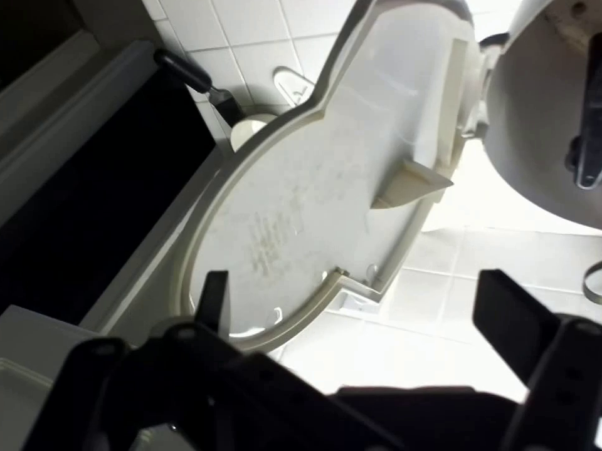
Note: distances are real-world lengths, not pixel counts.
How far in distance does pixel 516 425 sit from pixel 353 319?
2.252ft

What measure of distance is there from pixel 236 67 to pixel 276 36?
10.3 cm

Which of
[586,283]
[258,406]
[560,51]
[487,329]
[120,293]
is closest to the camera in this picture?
[258,406]

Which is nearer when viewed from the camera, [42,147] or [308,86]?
[308,86]

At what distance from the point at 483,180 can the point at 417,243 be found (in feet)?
0.52

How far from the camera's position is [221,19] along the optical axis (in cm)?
69.0

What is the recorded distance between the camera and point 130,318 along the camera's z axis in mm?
909

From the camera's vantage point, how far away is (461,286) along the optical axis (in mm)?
748

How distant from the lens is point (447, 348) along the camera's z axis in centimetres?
68.3

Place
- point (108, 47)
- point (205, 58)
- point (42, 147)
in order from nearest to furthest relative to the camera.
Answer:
point (205, 58)
point (42, 147)
point (108, 47)

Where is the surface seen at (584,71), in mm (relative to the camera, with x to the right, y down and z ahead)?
(252, -138, 432)

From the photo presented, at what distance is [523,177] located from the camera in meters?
0.36

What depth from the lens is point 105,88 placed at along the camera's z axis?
72.42 inches

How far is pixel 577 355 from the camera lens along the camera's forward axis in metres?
0.10

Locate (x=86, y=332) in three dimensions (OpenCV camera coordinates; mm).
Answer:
(-222, 112, 461)

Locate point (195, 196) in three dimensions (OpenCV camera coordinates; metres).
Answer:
(-0.257, -0.070, 1.109)

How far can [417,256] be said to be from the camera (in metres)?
0.81

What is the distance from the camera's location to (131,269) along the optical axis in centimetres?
100.3

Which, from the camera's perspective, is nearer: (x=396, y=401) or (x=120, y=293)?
(x=396, y=401)

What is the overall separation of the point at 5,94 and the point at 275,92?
1.60 metres

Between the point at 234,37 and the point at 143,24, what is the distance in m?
1.55

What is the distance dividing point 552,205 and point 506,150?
0.174ft

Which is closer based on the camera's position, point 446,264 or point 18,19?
point 446,264
